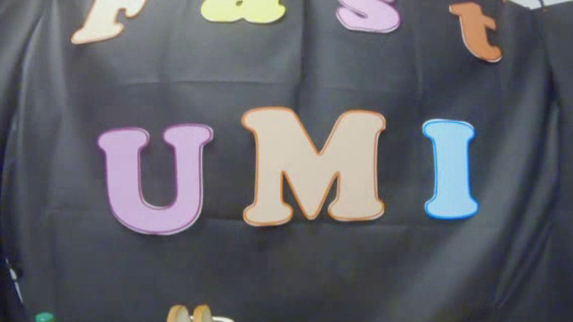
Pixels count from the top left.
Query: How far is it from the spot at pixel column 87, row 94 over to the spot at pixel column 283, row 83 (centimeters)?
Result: Around 49.5 cm.
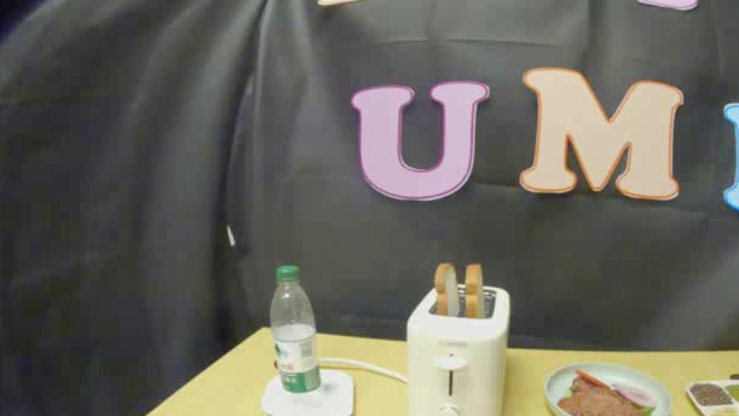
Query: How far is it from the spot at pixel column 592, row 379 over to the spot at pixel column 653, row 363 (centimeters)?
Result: Around 21.1 cm.
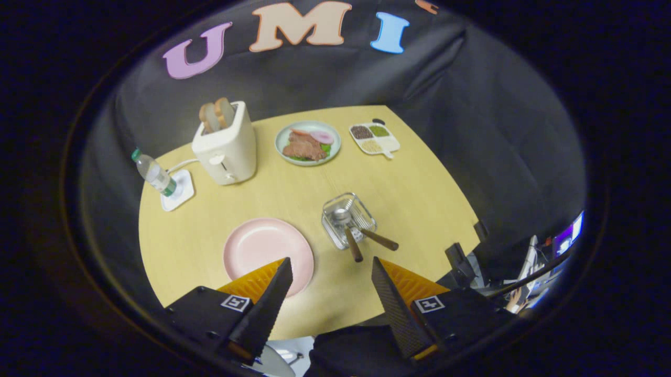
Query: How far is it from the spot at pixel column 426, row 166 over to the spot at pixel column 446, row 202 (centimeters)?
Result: Around 17.4 cm.
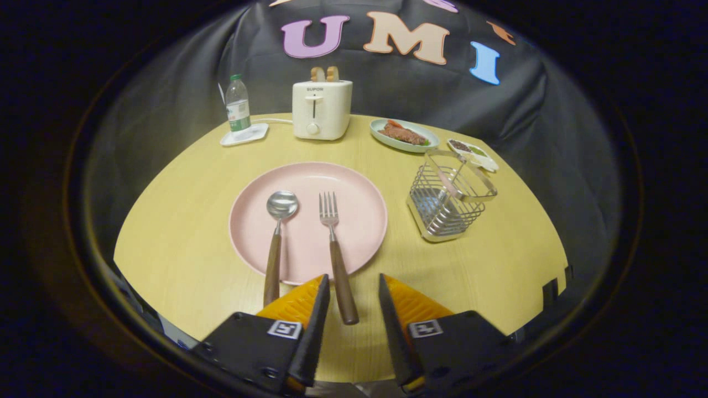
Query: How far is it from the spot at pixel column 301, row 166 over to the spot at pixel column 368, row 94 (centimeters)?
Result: Around 55.6 cm.
